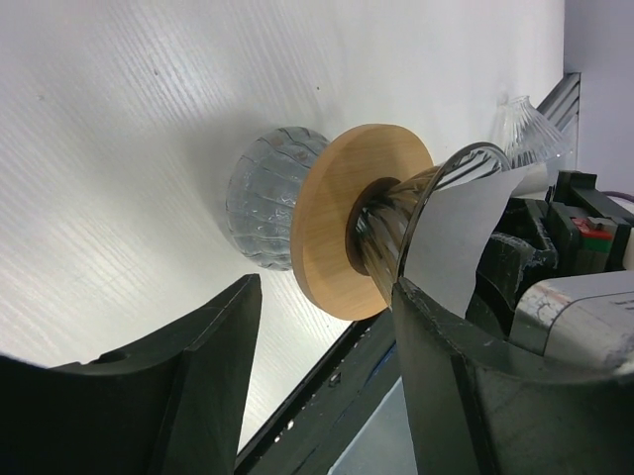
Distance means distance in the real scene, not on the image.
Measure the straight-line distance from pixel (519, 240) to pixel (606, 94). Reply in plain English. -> About 27.8 in.
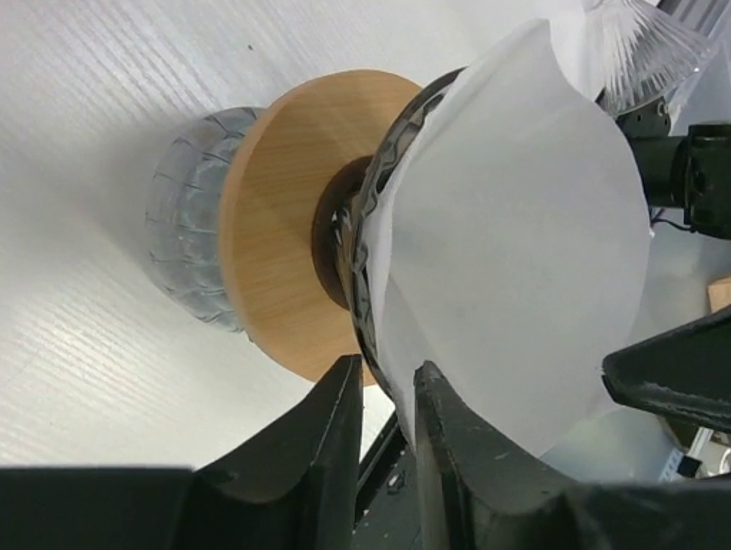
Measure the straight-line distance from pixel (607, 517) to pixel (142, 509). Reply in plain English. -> About 1.1 in.
